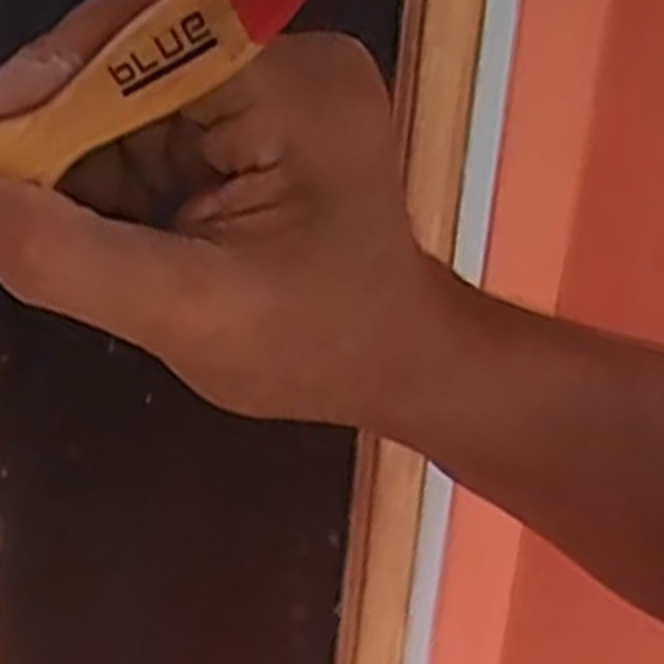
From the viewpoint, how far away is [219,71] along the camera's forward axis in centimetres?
22.1

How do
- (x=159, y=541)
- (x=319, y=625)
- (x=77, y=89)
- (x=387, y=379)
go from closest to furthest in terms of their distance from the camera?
(x=77, y=89)
(x=387, y=379)
(x=159, y=541)
(x=319, y=625)

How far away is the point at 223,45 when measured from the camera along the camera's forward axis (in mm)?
218

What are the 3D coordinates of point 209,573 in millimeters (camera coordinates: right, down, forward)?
(-61, 119, 552)

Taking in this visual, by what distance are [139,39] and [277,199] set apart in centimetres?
4.3

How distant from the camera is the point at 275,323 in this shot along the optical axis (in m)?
0.251

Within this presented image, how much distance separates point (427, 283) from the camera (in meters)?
0.291

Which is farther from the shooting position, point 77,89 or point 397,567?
point 397,567

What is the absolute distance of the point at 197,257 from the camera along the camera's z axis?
24.6 centimetres

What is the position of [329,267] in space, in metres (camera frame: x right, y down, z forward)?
(-0.001, -0.014, 0.250)

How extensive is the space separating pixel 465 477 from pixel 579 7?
0.455 m

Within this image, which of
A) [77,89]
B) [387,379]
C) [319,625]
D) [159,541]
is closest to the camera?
[77,89]

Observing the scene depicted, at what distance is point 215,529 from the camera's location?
0.543 m

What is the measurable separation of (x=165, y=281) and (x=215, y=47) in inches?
2.11

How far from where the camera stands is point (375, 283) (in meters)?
0.261

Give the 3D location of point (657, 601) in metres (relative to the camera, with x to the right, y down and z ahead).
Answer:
(0.110, 0.091, 0.378)

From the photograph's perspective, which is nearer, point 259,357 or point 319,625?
point 259,357

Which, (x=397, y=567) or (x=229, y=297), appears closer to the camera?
(x=229, y=297)

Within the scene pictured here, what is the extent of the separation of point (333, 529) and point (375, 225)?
0.382 metres

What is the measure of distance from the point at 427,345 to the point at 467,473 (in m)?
0.065

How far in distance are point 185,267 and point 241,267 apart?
0.041 ft

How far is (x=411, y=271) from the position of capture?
10.96 inches

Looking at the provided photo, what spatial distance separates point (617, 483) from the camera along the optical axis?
334 millimetres
